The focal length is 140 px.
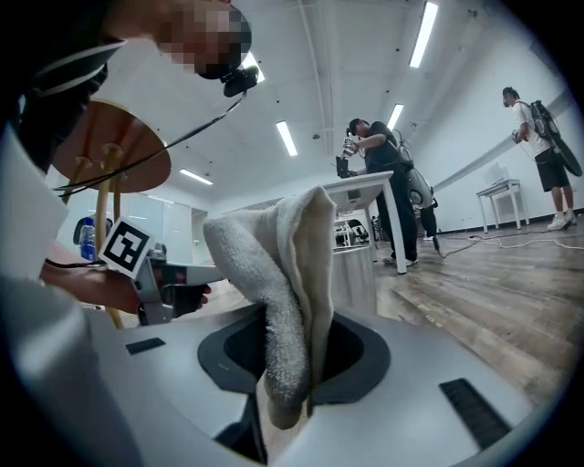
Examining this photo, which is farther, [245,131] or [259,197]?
[259,197]

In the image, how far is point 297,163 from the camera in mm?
4678

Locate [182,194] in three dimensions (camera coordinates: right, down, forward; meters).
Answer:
(-4.139, -1.461, 4.199)

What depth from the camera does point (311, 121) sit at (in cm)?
309.2

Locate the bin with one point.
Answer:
(359,275)

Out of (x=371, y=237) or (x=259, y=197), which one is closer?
(x=371, y=237)

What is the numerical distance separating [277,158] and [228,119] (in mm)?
2148

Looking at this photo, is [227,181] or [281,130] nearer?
[281,130]

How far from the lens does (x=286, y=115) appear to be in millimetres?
2872

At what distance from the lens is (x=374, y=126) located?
1.066 meters

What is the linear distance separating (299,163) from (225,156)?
8.577 feet

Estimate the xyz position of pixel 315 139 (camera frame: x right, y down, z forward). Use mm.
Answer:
(530, -2307, 2935)

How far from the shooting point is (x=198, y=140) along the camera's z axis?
10.283 feet

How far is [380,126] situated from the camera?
3.351 feet

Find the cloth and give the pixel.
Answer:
(284, 275)

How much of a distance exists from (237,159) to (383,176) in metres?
4.907

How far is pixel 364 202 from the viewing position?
134.0 centimetres

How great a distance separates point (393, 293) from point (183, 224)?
5.744 meters

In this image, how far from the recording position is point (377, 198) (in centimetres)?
123.5
